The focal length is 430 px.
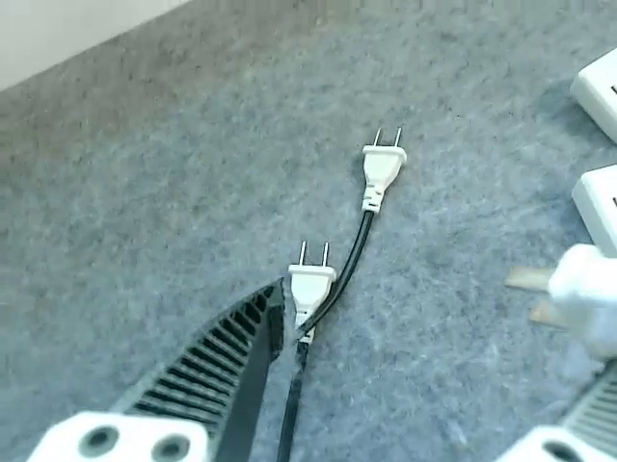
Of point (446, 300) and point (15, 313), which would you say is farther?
point (15, 313)

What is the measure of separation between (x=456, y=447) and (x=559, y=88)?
0.732ft

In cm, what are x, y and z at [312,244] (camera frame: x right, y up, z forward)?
(0.4, -0.7, 26.4)

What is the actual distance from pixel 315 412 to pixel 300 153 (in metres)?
0.167

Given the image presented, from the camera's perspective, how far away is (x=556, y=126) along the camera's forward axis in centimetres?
26.2

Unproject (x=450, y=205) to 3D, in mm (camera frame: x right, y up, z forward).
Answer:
(85, 16, 256)

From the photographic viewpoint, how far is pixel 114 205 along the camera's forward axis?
0.314m

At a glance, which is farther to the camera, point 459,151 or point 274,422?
point 459,151

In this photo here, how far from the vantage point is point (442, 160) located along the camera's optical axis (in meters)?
0.271

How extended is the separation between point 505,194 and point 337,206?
0.097 m

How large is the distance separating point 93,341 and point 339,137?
205mm

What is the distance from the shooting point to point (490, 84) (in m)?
0.291

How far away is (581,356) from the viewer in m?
0.199

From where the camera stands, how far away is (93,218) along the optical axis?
1.024 ft

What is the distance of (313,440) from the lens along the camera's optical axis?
0.210 metres

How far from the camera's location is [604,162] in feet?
0.787

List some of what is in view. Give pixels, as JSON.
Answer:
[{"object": "carpet", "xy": [463, 279]}]
